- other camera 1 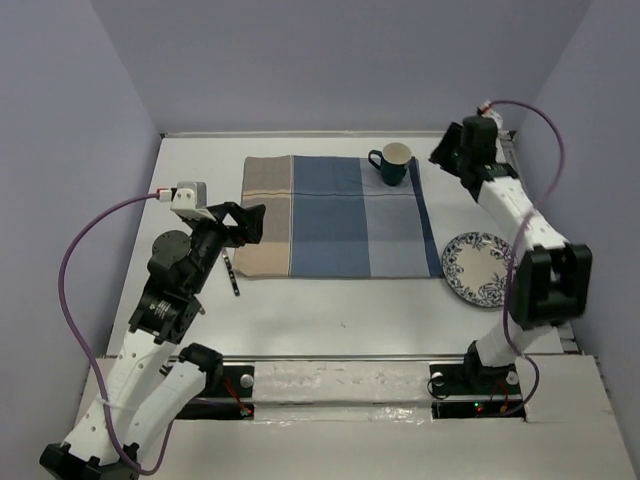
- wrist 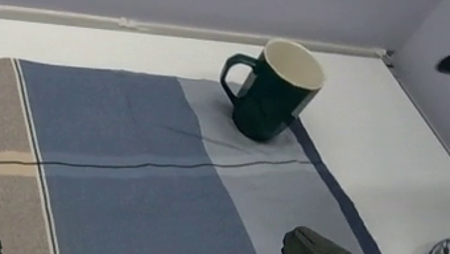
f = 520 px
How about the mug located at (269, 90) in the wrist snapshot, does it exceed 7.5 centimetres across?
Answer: Yes.
